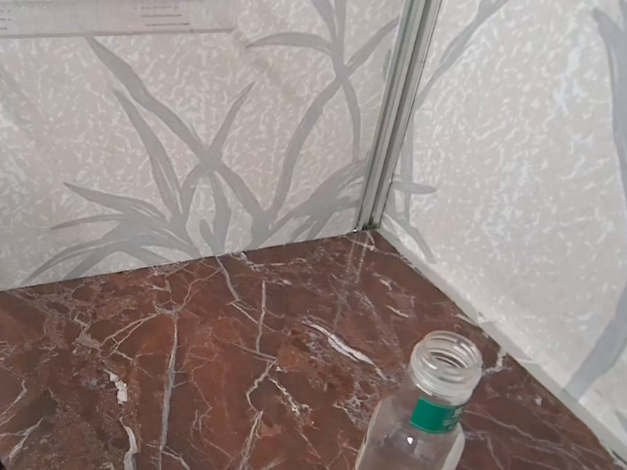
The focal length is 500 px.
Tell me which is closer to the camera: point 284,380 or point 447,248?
point 284,380

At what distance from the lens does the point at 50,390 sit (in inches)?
19.48

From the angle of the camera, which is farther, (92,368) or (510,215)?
(510,215)

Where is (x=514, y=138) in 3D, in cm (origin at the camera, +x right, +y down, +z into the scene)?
(22.4, -10.3, 71.4)

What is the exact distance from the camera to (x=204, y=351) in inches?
23.46

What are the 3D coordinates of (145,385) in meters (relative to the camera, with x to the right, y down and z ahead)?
(-0.190, 0.161, 0.533)

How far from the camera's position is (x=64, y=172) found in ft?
2.157

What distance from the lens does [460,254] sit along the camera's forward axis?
2.643 ft

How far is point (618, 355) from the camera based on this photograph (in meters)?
0.638

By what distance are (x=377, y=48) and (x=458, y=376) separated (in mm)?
562

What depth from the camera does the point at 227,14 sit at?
578 millimetres

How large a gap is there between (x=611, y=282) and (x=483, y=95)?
256 mm

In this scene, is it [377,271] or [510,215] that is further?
[377,271]

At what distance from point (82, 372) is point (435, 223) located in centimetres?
55.9

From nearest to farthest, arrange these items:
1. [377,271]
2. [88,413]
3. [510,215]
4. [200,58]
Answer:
[88,413]
[200,58]
[510,215]
[377,271]

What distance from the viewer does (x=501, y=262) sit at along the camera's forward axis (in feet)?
2.455

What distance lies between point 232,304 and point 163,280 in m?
0.109

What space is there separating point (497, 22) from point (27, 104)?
0.586 metres

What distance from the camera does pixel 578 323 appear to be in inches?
26.44

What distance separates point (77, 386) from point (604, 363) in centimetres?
58.1

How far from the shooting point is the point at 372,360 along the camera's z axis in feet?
2.099

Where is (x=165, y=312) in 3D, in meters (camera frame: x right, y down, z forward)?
(-0.197, 0.097, 0.640)

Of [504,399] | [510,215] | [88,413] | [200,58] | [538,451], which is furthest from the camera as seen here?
[510,215]
